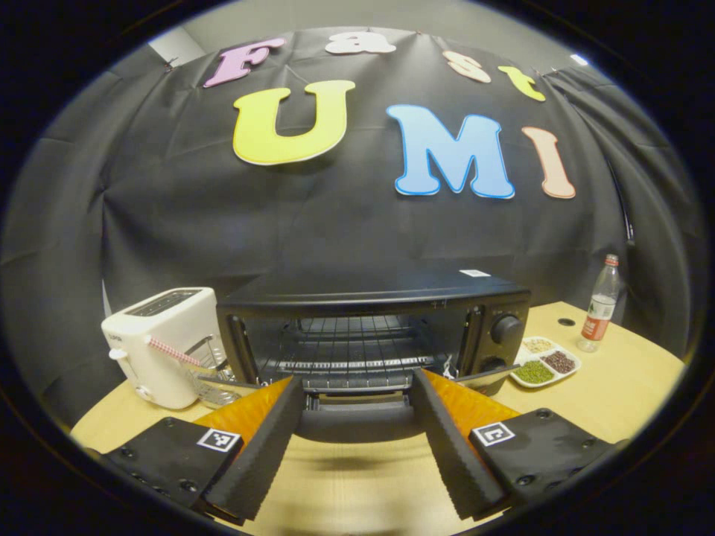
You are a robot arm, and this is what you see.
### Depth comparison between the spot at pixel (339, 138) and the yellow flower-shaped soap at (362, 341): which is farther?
I'd need a view that shows the yellow flower-shaped soap, and this one doesn't.

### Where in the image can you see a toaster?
(159, 342)

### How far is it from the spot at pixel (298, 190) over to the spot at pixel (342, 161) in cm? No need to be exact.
13 centimeters

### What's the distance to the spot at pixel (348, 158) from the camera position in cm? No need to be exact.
51 centimeters

